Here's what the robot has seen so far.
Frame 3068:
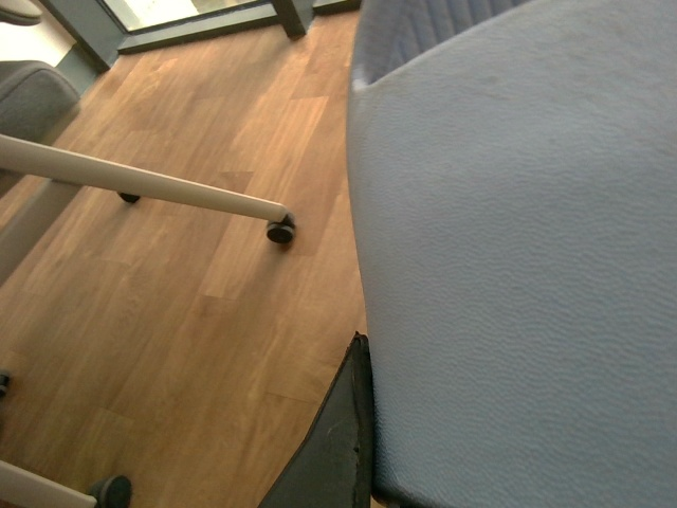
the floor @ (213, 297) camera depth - 30.3 inches
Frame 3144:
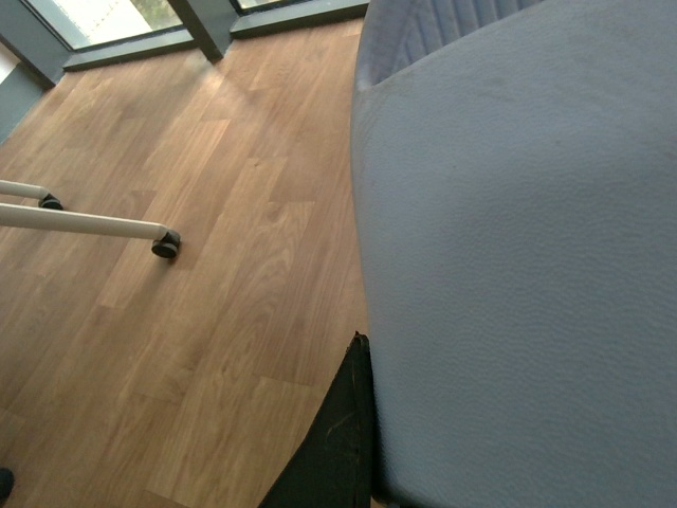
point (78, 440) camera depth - 27.9 inches
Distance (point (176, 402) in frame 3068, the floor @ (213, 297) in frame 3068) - 7.4 inches
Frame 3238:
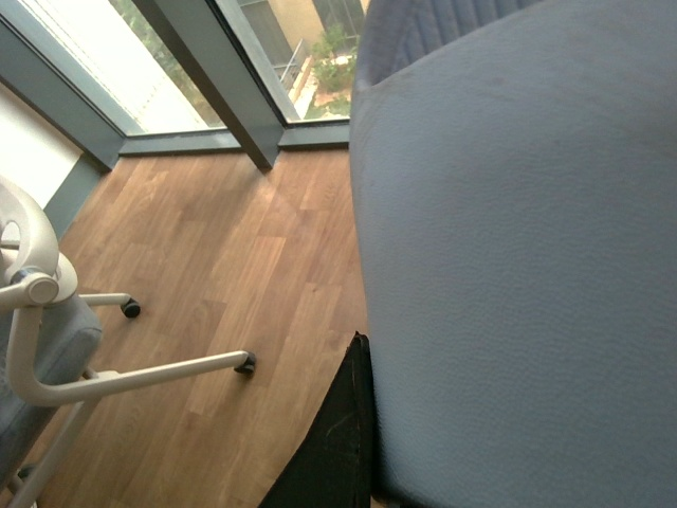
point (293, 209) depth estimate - 47.1 inches
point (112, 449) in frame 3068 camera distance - 27.1 inches
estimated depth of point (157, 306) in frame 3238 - 46.5 inches
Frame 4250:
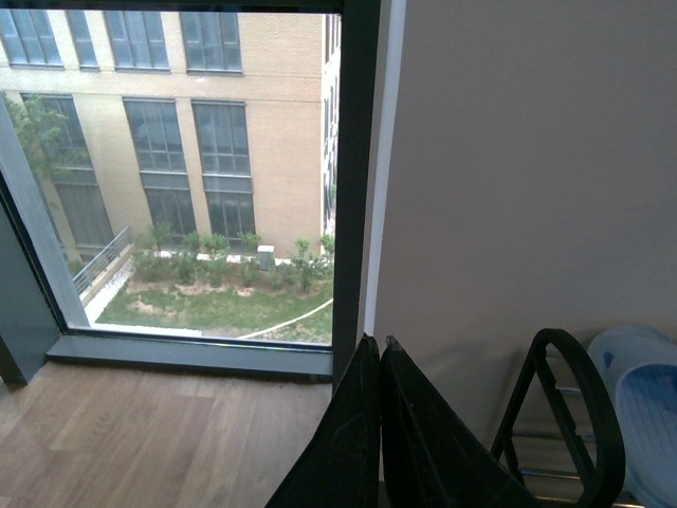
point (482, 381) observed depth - 23.8 inches
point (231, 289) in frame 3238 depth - 43.7 inches
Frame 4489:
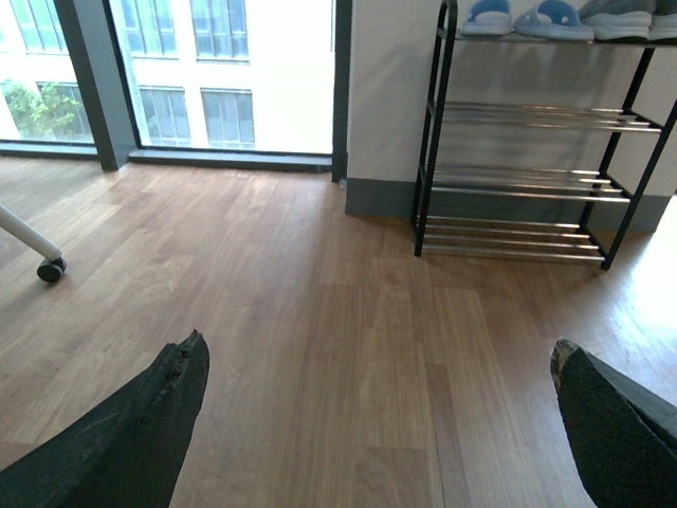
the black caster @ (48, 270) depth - 37.7 inches
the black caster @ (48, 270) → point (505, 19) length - 43.7 inches
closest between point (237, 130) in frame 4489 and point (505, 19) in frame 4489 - point (505, 19) in frame 4489
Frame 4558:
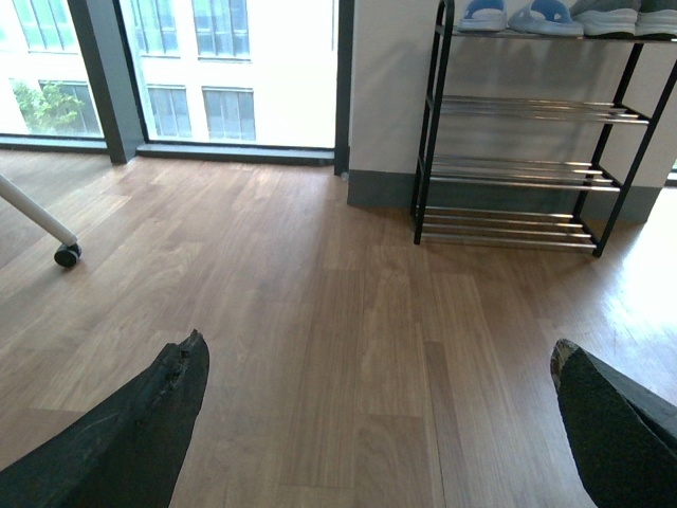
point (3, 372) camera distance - 28.9 inches
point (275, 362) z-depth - 30.0 inches
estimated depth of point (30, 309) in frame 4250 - 40.9 inches
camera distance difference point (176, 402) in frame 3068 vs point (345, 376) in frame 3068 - 23.9 inches
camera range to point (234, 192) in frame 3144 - 34.6 inches
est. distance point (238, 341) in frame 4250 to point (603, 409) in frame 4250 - 37.7 inches
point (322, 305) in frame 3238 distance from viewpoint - 38.7 inches
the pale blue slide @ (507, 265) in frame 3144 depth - 2.6 inches
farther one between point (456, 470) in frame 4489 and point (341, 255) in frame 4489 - point (341, 255) in frame 4489
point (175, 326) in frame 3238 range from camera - 44.1 inches
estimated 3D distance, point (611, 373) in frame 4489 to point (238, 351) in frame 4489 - 30.0 inches
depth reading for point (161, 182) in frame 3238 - 58.3 inches
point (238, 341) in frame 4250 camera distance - 46.2 inches
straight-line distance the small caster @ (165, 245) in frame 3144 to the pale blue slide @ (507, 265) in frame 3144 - 33.5 inches
